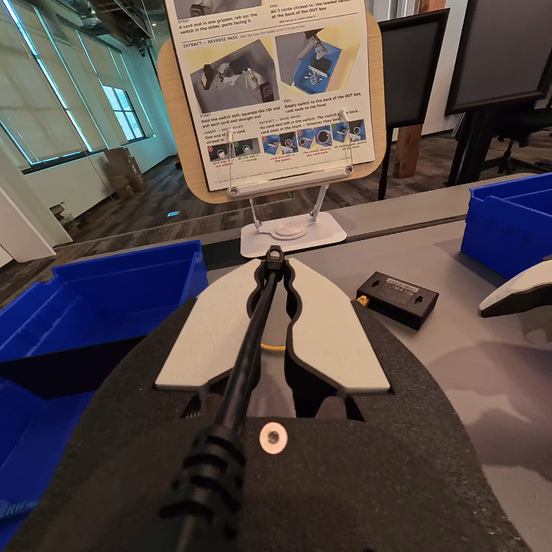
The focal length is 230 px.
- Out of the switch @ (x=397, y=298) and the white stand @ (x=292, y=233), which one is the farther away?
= white stand
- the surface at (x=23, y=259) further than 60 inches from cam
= Yes
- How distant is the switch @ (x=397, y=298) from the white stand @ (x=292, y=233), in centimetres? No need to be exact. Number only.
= 27
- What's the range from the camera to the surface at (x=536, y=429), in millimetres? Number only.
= 190
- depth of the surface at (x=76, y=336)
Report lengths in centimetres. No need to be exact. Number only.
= 33
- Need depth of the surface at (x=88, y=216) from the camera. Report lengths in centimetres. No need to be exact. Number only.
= 374
